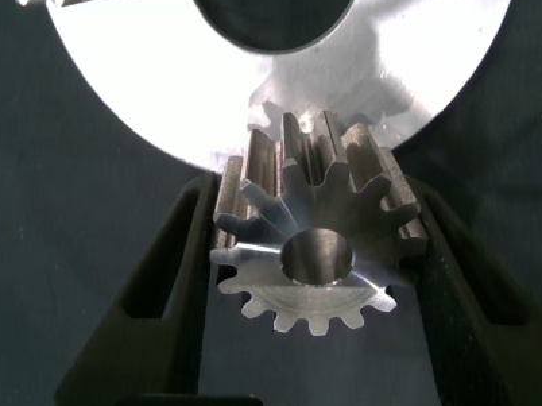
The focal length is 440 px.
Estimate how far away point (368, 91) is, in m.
0.140
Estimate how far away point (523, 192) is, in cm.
16.1
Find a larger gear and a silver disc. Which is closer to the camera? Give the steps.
Larger gear: at (312, 252), depth ~ 10.2 cm
Silver disc: at (285, 96), depth ~ 14.1 cm
Compare the depths: 10.2 < 14.1
Closer: larger gear
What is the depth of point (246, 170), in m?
0.094
